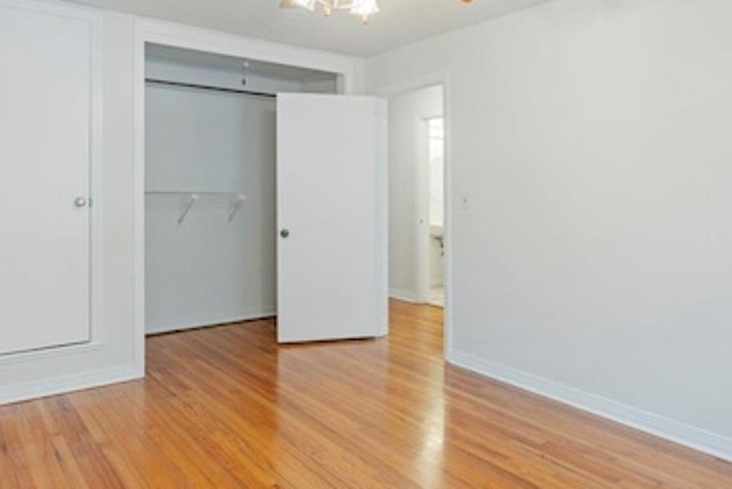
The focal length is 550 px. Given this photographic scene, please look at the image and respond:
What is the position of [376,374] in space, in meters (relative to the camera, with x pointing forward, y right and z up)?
(3.86, 0.09, -0.90)

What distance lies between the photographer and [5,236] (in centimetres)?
333

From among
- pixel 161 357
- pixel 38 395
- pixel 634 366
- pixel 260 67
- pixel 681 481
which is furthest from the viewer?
pixel 260 67

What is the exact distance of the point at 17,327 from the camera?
3.41 metres

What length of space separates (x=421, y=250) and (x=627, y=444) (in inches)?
143

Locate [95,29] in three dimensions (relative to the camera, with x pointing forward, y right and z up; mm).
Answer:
(3526, -1722, 1384)

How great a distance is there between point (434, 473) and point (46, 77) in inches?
125

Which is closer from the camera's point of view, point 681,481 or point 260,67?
point 681,481

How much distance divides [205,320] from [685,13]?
4.57m

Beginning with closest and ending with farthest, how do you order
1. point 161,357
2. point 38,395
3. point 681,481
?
1. point 681,481
2. point 38,395
3. point 161,357

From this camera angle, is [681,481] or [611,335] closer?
[681,481]

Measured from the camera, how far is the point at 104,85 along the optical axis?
360cm

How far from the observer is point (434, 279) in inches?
266

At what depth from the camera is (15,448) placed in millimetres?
2814

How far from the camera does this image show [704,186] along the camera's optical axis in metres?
2.64

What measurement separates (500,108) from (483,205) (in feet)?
2.22

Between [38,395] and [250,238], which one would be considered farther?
[250,238]

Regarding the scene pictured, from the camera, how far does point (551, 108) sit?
3.31m

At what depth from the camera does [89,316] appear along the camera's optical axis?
12.0 feet

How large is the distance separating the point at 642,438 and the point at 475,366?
4.18 ft

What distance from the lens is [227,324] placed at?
5.43m

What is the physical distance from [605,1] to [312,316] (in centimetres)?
318

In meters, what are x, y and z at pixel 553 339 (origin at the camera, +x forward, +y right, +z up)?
(3.39, 1.18, -0.58)
